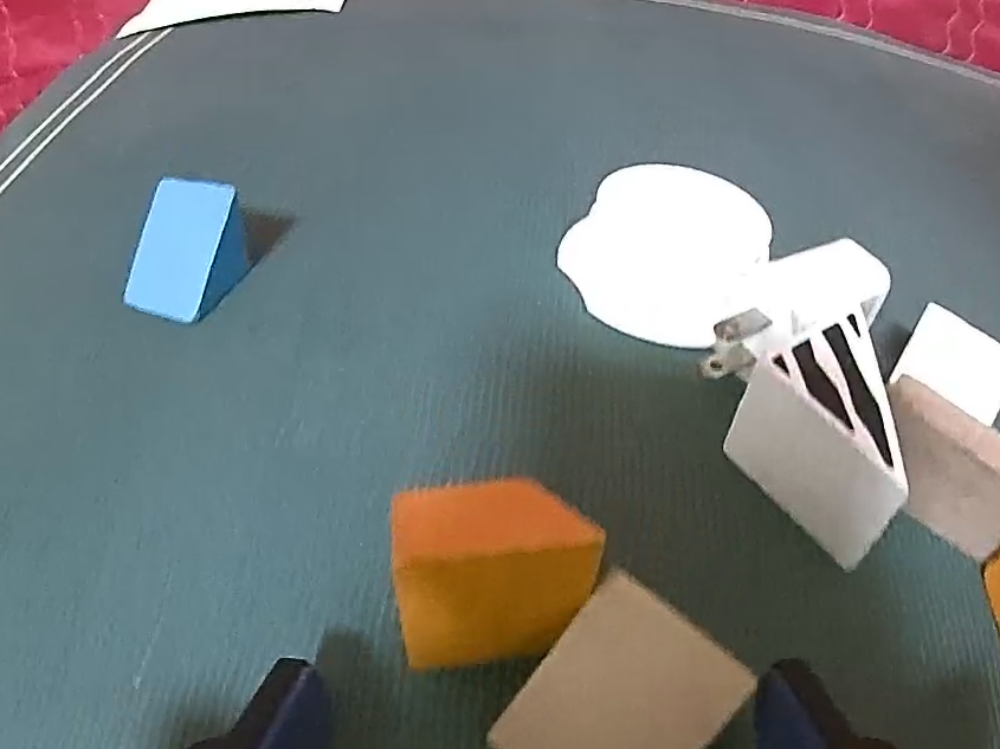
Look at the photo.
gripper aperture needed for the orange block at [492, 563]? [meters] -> 0.032 m
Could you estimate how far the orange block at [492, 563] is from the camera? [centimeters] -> 10.7 cm
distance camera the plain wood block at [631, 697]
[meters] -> 0.108 m
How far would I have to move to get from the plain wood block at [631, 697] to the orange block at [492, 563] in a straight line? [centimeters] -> 3.0 cm
